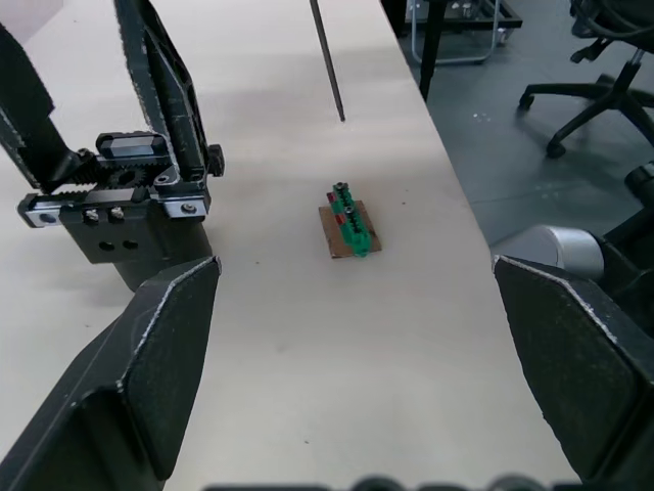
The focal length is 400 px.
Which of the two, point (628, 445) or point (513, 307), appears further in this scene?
point (513, 307)

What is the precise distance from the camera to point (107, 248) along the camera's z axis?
0.170m

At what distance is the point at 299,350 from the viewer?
7.35 inches

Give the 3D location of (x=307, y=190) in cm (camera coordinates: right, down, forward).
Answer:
(-1.3, -3.4, 25.9)

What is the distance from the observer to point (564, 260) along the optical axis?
34.2 centimetres

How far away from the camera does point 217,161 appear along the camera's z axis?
184 millimetres

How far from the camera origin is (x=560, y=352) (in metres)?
0.075

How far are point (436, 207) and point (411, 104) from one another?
0.118 metres

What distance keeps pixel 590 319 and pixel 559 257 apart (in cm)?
31.8

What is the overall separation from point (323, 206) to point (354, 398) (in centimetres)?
11.9

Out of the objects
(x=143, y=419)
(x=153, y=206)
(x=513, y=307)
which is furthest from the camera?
(x=153, y=206)

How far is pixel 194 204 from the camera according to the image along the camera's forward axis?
0.548ft

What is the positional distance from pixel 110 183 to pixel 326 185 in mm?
129

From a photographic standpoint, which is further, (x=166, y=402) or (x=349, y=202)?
(x=349, y=202)

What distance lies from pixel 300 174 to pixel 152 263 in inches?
4.67

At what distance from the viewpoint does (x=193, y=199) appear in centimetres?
16.5

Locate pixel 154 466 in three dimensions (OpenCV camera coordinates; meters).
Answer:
(-0.028, 0.036, 0.065)

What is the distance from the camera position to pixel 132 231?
0.161m

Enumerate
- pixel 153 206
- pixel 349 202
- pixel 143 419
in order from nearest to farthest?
pixel 143 419 < pixel 153 206 < pixel 349 202

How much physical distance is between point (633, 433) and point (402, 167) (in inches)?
8.90

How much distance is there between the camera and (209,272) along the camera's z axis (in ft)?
0.312

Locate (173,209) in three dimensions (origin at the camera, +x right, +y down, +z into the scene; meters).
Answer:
(-0.064, -0.015, 0.169)

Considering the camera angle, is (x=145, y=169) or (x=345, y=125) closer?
(x=145, y=169)
